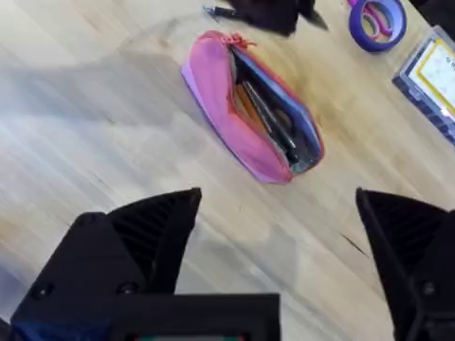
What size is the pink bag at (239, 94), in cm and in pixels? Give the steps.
Physical span: about 22.3 cm
Endpoints: (195, 43), (304, 171)
Span in pixels = sqrt((304 - 195)^2 + (171 - 43)^2) = 168 px
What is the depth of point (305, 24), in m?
0.56
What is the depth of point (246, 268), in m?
0.48
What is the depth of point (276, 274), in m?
0.49
